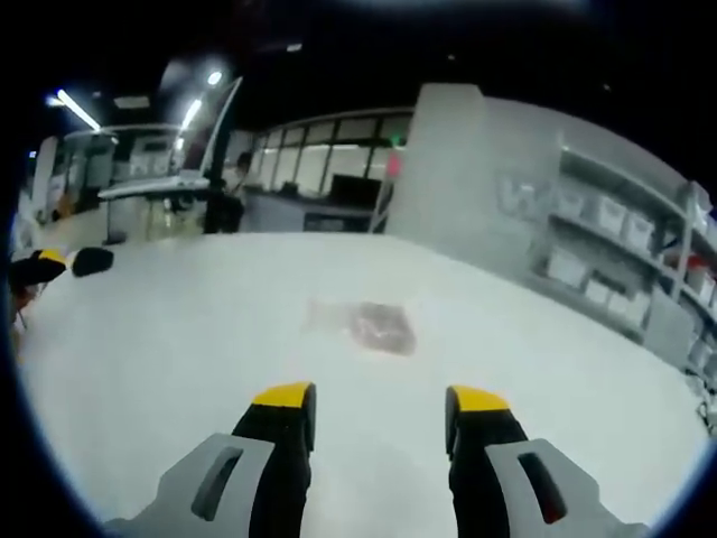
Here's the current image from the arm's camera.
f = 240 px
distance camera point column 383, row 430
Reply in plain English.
Roughly 0.5 feet.

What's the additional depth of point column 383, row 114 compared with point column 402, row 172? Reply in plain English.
Point column 383, row 114 is 1.8 feet farther back.

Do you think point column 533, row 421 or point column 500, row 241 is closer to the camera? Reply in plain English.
The closer one is point column 533, row 421.

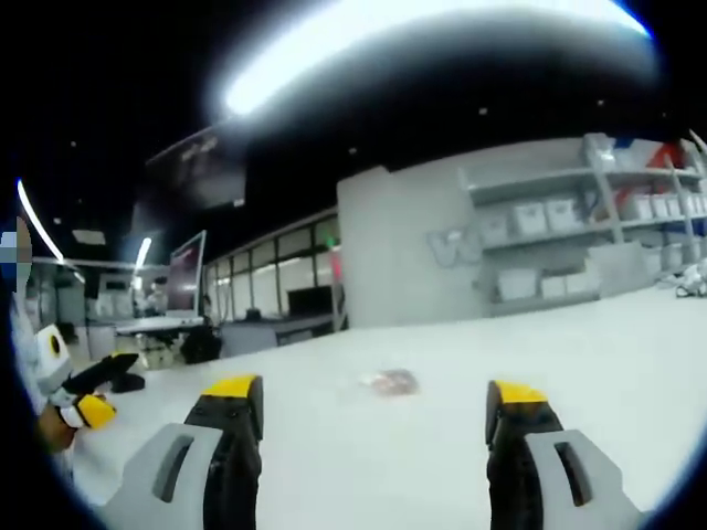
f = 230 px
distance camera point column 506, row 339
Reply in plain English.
Roughly 1.8 feet.

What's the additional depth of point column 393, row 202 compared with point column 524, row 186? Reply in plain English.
Point column 393, row 202 is 3.7 feet farther back.

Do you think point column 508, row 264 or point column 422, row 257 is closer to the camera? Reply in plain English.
The closer one is point column 508, row 264.

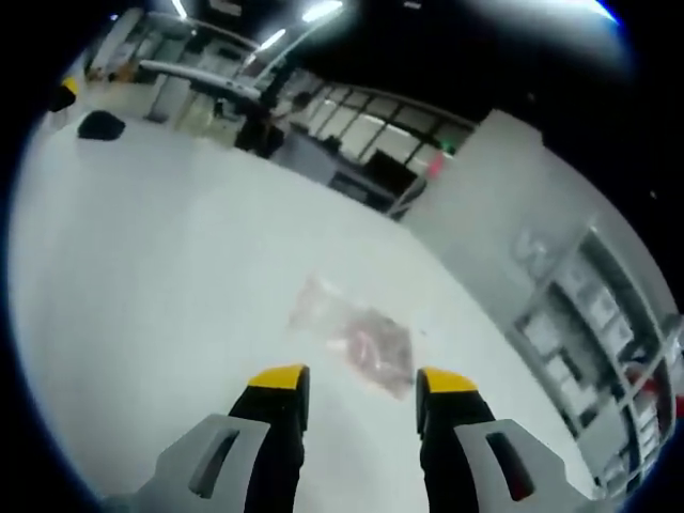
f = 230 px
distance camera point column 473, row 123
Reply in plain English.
Roughly 8.3 feet.

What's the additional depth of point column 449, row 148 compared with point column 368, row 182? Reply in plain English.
Point column 449, row 148 is 2.6 feet farther back.

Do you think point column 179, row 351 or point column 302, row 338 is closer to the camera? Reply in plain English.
The closer one is point column 179, row 351.

